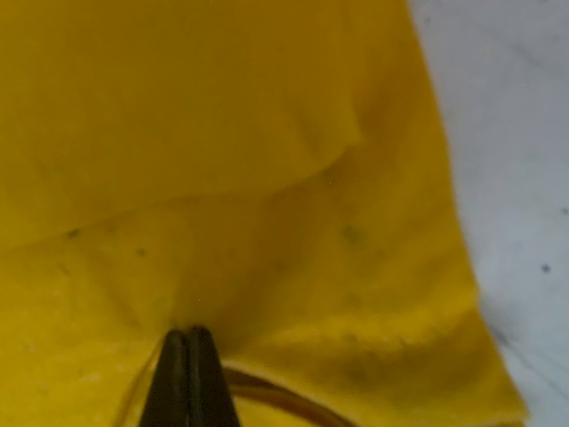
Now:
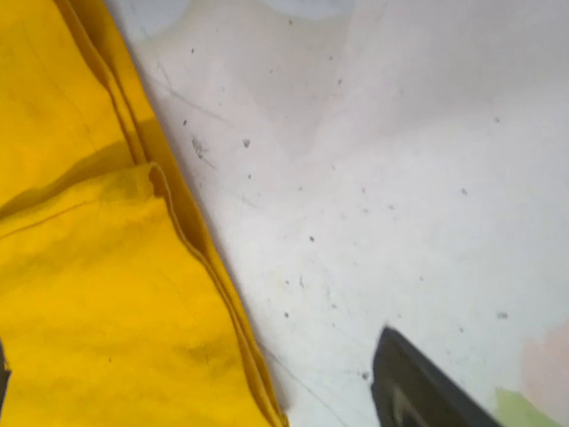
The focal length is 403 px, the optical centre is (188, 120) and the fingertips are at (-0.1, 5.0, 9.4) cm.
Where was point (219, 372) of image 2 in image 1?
[426, 394]
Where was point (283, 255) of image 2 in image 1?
out of view
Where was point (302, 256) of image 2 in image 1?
out of view
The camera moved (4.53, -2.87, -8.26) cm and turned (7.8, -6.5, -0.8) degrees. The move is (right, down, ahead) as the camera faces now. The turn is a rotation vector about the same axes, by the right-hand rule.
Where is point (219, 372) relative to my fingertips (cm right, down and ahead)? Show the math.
Match in image 1: (426, 394)
Lens distortion: small
With the camera's turn undone = (426, 394) rotated by (-7.8, 6.5, 0.8) degrees = (522, 517)
Shift in x = 522 - 219 = 303 px
Pixels from centre = 522 - 188 = 334 px
Depth = (focal length × move right - pixels from centre × move ahead) / shift = (403 × 4.53 - 334 × (-8.26)) / 303 = (1825.59 - (-2758.84)) / 303 = 4584.43 / 303 = 15.1 cm
Right of the camera ≈ 1.2 cm
Down from the camera ≈ 8.8 cm
From the fingertips = (right, down, depth) - fingertips = (1.2, 8.8, 15.1) - (-0.1, 5.0, 9.4) = (1.3, 3.8, 5.7) cm
Between the fingers? no
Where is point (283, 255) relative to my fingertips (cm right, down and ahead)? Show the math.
Match in image 1: out of view, so can't triangulate
Depth ≈ 14.8 cm
Right of the camera ≈ 3.5 cm
Down from the camera ≈ 4.6 cm
From the fingertips = (right, down, depth) - fingertips = (3.5, 4.6, 14.8) - (-0.1, 5.0, 9.4) = (3.6, -0.4, 5.4) cm
Between the fingers? no
